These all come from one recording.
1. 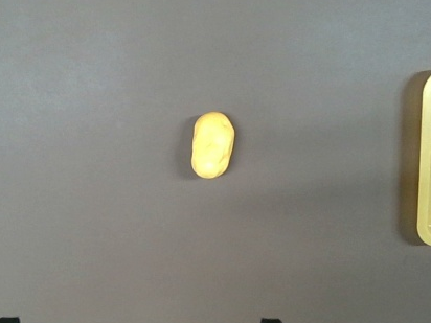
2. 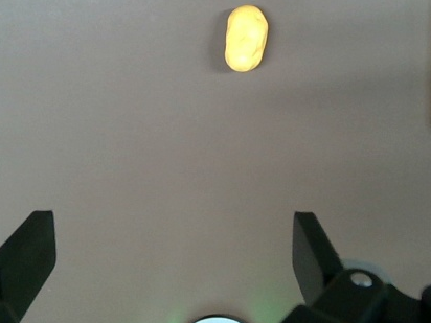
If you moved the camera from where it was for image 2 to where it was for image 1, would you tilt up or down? up
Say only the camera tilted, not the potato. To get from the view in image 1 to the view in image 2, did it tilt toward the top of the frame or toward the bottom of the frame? toward the bottom of the frame
